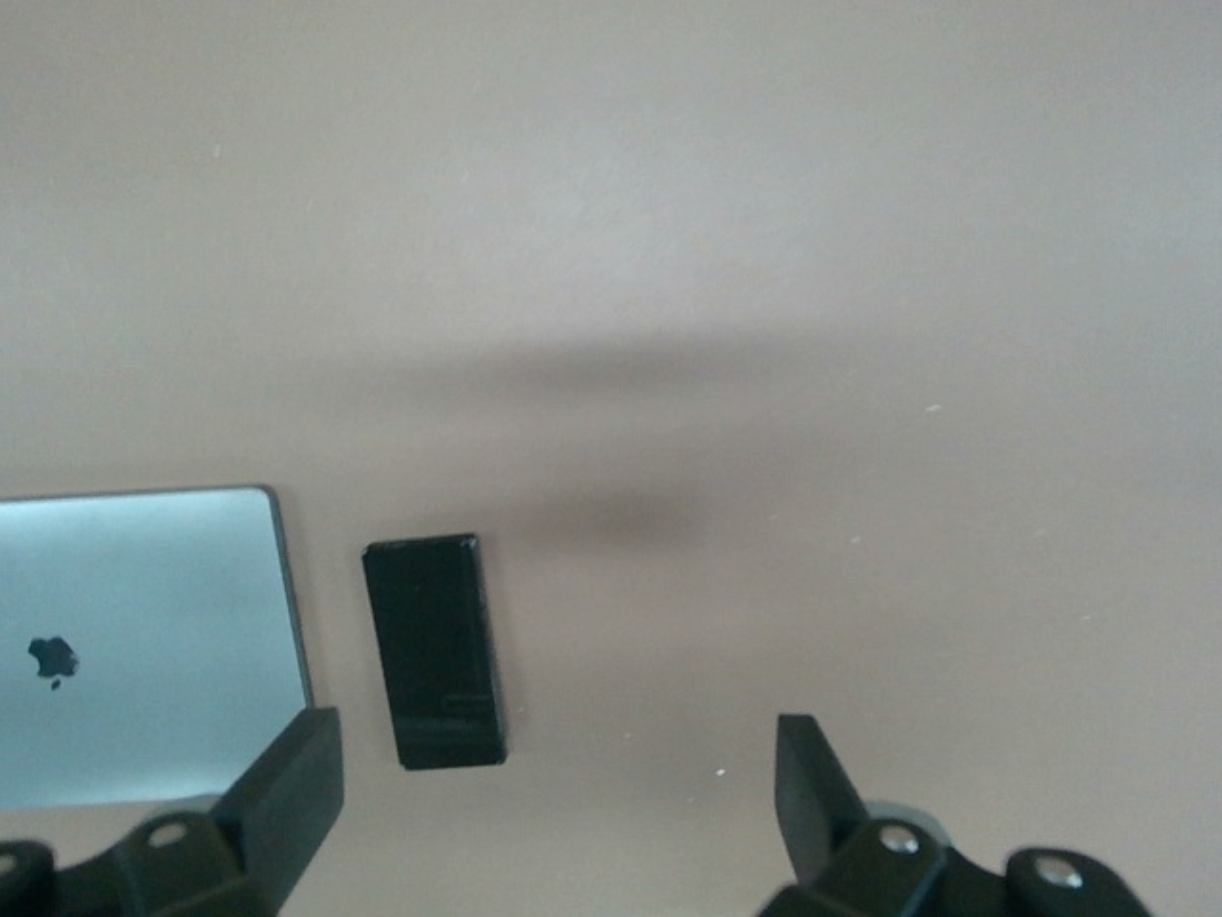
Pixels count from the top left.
How broad is the slim black phone at [426, 581]? -> 7.1 centimetres
I'd like the distance from the camera to the slim black phone at [426, 581]. -> 46.1 centimetres
